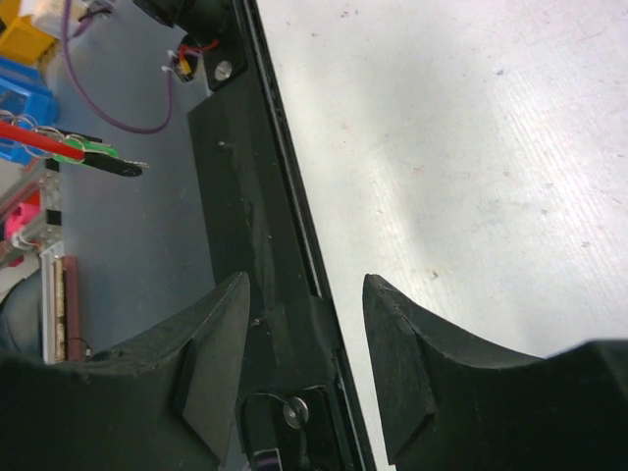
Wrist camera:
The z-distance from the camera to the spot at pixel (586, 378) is 3.6 centimeters.
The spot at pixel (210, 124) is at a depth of 54.0 centimeters.
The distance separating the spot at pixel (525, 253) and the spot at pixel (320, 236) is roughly 19.6 centimeters.
